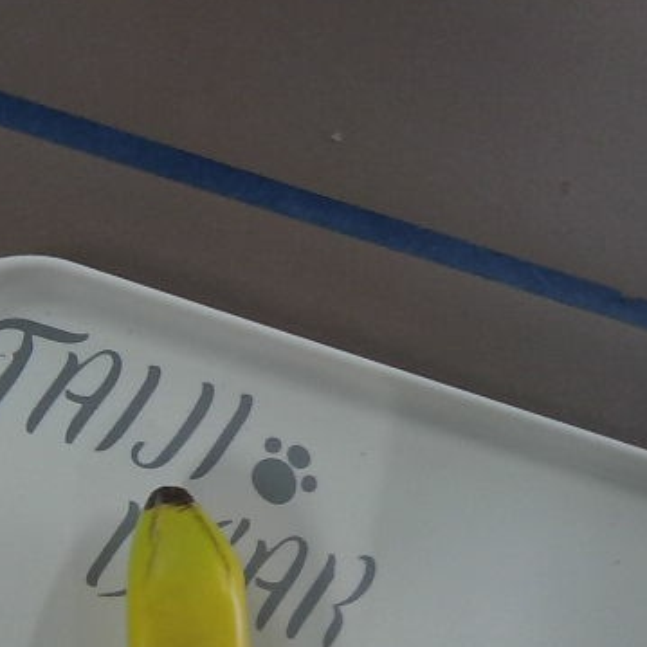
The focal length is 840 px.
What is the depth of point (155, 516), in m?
0.22
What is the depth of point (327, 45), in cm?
26.6
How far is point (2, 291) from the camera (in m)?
0.23
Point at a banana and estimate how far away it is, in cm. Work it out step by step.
Location: (186, 579)
Edges: (128, 637), (247, 632)
Size in the image = sqrt((247 - 128)^2 + (637 - 632)^2) = 119 px
True size ≈ 3.0 cm
Depth = focal length * true size / size in the image = 840 * 3.0 / 119 = 21.2 cm
